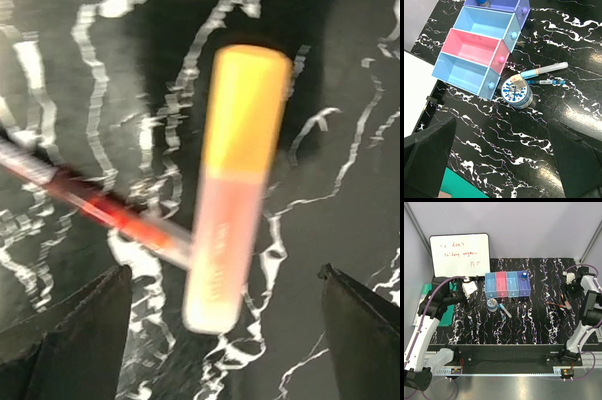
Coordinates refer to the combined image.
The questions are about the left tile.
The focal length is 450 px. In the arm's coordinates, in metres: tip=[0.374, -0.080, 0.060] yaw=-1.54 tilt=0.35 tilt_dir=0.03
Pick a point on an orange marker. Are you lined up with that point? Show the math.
Orange marker: at (230, 192)
Spot straight below the gripper: (223, 233)
Error right in the picture ≈ 0.003 m
Error up in the picture ≈ 0.017 m
Picture right, in the arm's axes = (cos(yaw), sin(yaw)) = (cos(-1.54), sin(-1.54)) = (0.031, -1.000)
Picture up, in the arm's axes = (-sin(yaw), cos(yaw)) = (1.000, 0.031)
Move = error right × picture right + error up × picture up = 0.003 × (0.031, -1.000) + 0.017 × (1.000, 0.031) = (0.017, -0.002) m
Goal = tip + move = (0.374, -0.080) + (0.017, -0.002) = (0.391, -0.082) m
Distance to move = √(0.017² + (-0.002)²) = 0.017 m
Lined up (within 0.02 m)? 0.017 < 0.02, so yes
